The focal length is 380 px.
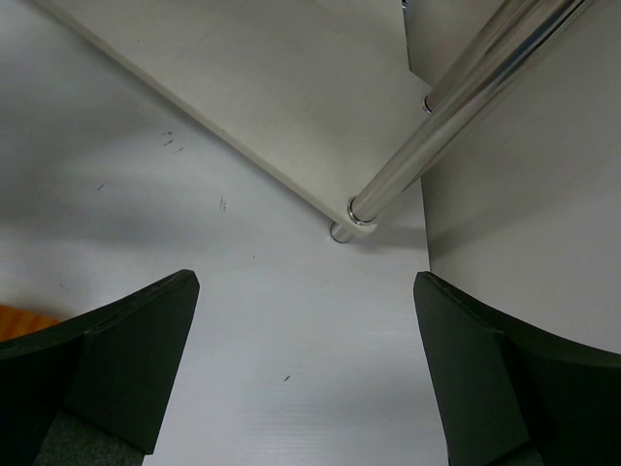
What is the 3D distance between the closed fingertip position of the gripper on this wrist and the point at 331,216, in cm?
20.6

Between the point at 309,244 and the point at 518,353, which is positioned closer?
the point at 518,353

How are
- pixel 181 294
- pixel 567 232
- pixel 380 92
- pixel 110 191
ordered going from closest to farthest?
pixel 181 294 < pixel 567 232 < pixel 110 191 < pixel 380 92

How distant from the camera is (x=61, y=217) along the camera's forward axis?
1.145ft

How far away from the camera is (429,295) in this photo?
0.430 feet

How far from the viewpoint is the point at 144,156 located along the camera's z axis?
386 mm

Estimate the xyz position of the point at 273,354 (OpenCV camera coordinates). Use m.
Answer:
(-0.043, 0.117, 0.359)

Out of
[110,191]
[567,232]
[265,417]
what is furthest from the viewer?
[110,191]

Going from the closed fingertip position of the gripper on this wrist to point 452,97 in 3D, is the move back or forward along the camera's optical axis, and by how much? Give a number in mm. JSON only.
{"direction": "forward", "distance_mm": 60}

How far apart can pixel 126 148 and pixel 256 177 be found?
134 millimetres

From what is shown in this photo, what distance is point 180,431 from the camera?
0.320 meters

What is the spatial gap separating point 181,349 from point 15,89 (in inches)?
15.48

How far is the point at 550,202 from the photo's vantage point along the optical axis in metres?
0.313

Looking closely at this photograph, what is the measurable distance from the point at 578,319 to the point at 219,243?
1.027ft

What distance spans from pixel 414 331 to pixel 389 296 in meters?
0.045

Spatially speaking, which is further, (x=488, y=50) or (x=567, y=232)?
(x=567, y=232)

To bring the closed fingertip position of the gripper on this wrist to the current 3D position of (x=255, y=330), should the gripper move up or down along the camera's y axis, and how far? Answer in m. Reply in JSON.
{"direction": "down", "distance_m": 0.076}

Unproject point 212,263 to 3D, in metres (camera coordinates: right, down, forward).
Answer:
(-0.104, 0.032, 0.371)

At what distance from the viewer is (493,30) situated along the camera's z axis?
1.046 feet

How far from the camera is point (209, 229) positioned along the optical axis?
0.380 meters

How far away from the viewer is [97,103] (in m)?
0.391

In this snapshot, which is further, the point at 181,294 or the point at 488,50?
the point at 488,50

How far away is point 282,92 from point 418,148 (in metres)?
0.179

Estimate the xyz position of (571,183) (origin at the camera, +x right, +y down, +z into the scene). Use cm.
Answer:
(19.7, -3.6, 29.4)

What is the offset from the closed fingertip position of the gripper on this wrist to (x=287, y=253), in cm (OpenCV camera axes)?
(-2.6, 0.5, 24.3)

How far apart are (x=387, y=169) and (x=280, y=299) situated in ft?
0.565

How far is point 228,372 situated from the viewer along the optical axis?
13.56 inches
